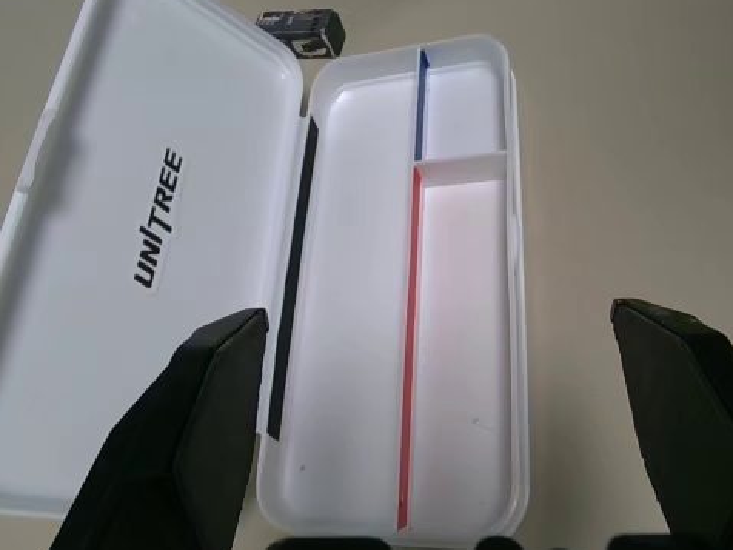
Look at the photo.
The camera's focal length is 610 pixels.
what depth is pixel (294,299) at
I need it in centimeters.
23.1

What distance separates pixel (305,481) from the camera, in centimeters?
19.9

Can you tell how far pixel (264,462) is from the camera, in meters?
0.201

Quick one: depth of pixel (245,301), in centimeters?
22.3

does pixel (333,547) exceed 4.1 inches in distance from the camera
No

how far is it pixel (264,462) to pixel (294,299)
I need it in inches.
2.4

